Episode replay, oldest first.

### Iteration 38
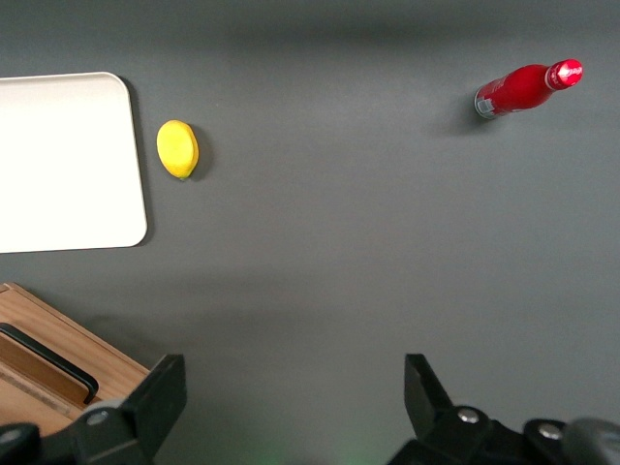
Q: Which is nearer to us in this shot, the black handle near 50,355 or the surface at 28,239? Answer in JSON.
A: {"value": "black handle near 50,355"}
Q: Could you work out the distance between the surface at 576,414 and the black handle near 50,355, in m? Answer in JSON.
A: {"value_m": 0.872}
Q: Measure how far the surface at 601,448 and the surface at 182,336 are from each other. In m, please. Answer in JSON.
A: {"value_m": 0.645}
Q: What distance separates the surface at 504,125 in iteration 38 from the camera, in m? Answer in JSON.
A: {"value_m": 0.579}
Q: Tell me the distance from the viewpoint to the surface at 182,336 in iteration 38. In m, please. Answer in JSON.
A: {"value_m": 0.646}

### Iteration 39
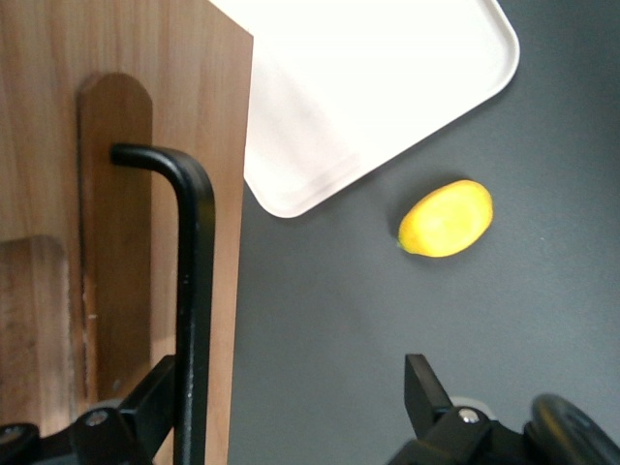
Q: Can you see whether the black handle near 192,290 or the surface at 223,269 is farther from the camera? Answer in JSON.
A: {"value": "surface at 223,269"}
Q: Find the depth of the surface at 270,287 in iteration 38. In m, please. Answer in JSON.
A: {"value_m": 0.628}
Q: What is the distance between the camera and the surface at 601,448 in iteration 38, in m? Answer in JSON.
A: {"value_m": 0.089}

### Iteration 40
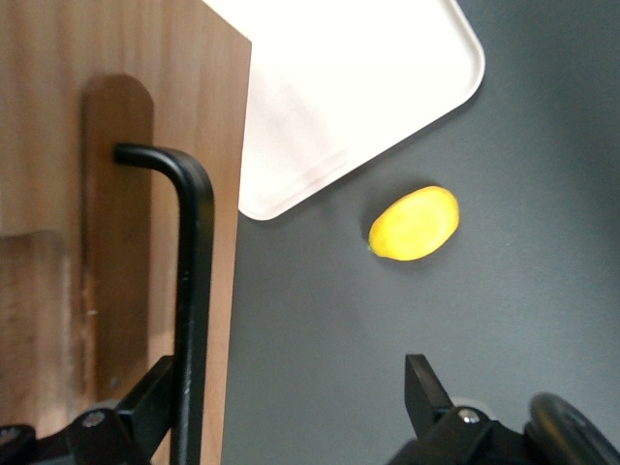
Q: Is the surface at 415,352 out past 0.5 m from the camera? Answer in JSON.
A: {"value": false}
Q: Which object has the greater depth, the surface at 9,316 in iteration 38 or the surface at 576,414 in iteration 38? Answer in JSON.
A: {"value": "surface at 576,414 in iteration 38"}
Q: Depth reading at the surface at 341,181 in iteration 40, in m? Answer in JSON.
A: {"value_m": 0.376}
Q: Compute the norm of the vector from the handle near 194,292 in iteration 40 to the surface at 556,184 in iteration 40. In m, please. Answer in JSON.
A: {"value_m": 0.335}
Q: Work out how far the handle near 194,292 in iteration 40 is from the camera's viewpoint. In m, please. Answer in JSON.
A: {"value_m": 0.118}
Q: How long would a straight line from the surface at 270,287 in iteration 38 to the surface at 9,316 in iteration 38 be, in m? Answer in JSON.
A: {"value_m": 0.401}
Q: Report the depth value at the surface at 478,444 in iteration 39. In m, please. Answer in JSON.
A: {"value_m": 0.084}
